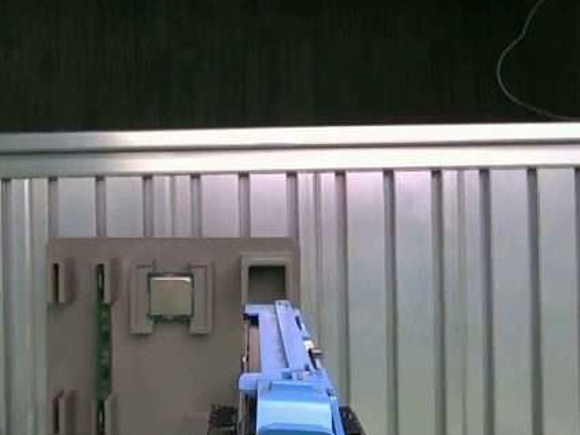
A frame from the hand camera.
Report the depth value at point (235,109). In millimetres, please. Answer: About 1247 millimetres.
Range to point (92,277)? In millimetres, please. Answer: About 426 millimetres.
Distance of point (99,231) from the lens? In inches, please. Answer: About 17.3 inches.
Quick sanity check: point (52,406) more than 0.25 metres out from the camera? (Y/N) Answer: Y.
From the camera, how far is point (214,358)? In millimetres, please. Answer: About 438 millimetres.
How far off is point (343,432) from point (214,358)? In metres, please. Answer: About 0.327 metres.
